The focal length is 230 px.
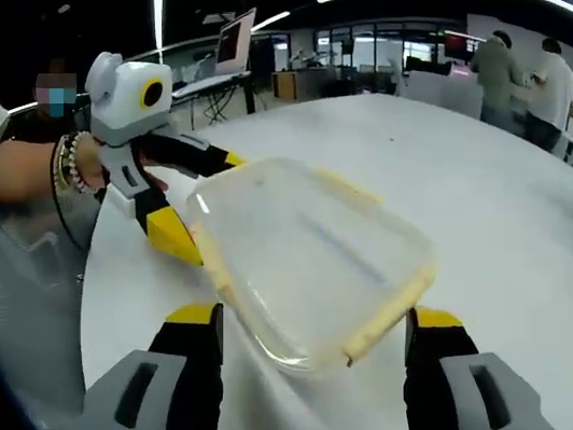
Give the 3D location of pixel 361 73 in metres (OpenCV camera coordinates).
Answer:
(1.677, -3.303, 4.379)

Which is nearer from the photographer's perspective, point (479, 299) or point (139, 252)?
point (479, 299)

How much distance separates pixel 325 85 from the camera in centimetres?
480.2

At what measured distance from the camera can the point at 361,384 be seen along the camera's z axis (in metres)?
0.111

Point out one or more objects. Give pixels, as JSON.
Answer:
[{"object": "container", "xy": [311, 258]}]

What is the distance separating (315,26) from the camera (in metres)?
4.709

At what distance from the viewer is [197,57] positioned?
4.624 m

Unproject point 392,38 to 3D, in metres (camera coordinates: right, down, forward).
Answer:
(2.327, -4.083, 3.644)

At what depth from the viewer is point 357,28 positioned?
4041mm

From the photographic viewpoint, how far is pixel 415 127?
49.5cm

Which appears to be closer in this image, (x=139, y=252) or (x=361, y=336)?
(x=361, y=336)

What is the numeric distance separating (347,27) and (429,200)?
6263 millimetres

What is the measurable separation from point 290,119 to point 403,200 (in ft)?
1.531

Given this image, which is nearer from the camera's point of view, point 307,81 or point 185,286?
point 185,286

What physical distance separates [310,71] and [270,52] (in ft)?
4.534

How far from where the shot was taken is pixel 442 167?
315mm

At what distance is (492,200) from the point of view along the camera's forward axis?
0.228 meters

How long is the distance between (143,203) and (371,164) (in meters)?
0.320
